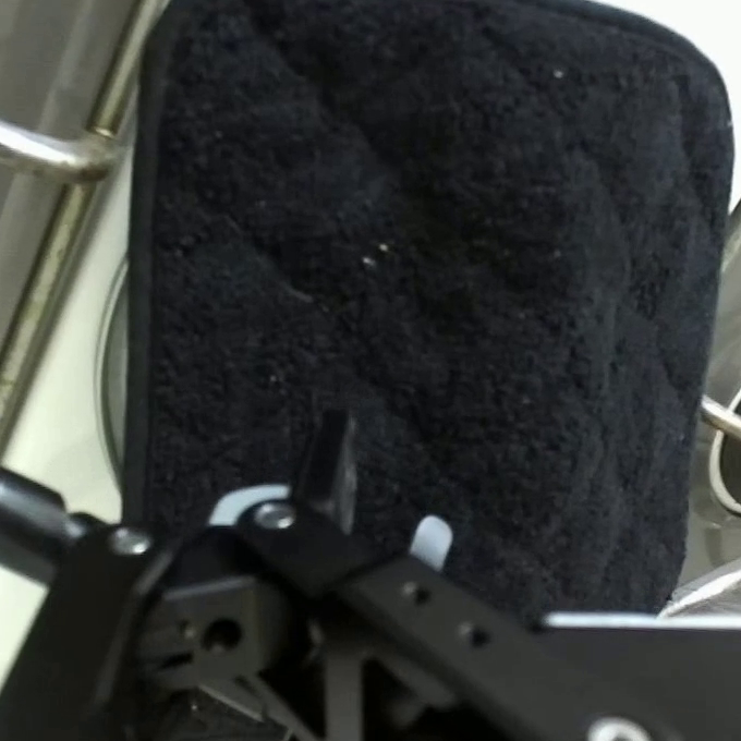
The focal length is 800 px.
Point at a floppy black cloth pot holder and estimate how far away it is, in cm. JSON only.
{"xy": [436, 155], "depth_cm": 16.9}
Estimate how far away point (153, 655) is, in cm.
9.7
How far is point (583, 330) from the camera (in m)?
0.183
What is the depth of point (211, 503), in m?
0.172
